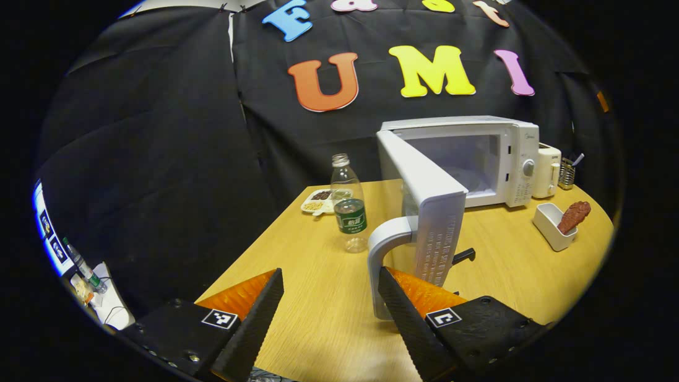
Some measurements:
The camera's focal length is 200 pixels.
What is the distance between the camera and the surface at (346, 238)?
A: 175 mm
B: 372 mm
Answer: B
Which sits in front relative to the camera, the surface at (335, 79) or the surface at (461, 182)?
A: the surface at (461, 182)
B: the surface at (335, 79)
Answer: A
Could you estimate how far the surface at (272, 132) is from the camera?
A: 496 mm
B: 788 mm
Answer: B
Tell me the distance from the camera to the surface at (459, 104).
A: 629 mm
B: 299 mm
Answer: A
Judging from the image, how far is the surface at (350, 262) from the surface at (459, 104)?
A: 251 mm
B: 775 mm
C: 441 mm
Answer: B
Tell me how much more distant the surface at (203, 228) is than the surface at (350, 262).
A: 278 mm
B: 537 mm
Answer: A
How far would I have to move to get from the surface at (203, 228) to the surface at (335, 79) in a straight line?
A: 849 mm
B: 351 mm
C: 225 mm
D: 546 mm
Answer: A
